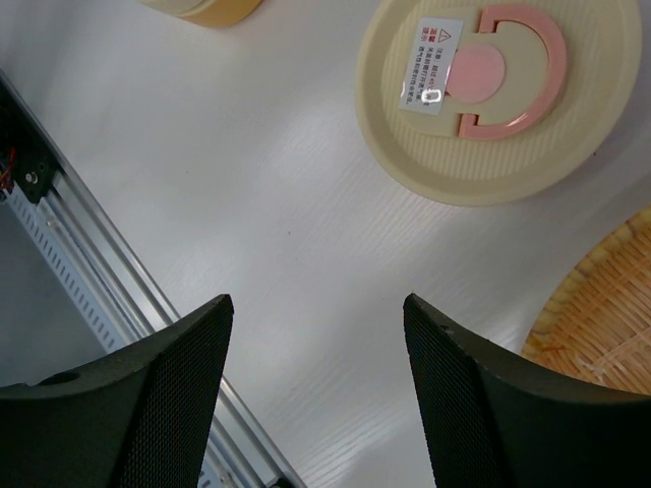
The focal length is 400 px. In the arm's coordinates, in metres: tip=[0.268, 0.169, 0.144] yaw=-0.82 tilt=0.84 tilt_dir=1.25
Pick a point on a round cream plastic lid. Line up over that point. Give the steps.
Round cream plastic lid: pixel (451, 168)
Going straight down, the gripper lands at: (410, 250)
Error right in the picture ~ 0.035 m
Error up in the picture ~ 0.051 m
Picture right, in the arm's axes = (cos(yaw), sin(yaw)) = (cos(-0.82), sin(-0.82)) = (0.682, -0.731)
Picture up, in the arm's axes = (-sin(yaw), cos(yaw)) = (0.731, 0.682)
Move = error right * picture right + error up * picture up = 0.035 * (0.682, -0.731) + 0.051 * (0.731, 0.682) = (0.061, 0.009) m
New position = tip + move = (0.268, 0.169) + (0.061, 0.009) = (0.329, 0.178) m
Distance to move = sqrt(0.061**2 + 0.009**2) = 0.062 m
Lined up before moving (within 0.02 m)? 0.062 >= 0.02, so no
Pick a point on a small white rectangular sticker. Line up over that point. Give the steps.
Small white rectangular sticker: pixel (437, 35)
Going straight down, the gripper lands at: (410, 250)
Error right in the picture ~ 0.027 m
Error up in the picture ~ 0.108 m
Picture right, in the arm's axes = (cos(yaw), sin(yaw)) = (cos(-0.82), sin(-0.82)) = (0.682, -0.731)
Picture up, in the arm's axes = (-sin(yaw), cos(yaw)) = (0.731, 0.682)
Move = error right * picture right + error up * picture up = 0.027 * (0.682, -0.731) + 0.108 * (0.731, 0.682) = (0.097, 0.054) m
New position = tip + move = (0.268, 0.169) + (0.097, 0.054) = (0.365, 0.223) m
Distance to move = sqrt(0.097**2 + 0.054**2) = 0.111 m
Lined up before moving (within 0.02 m)? 0.111 >= 0.02, so no
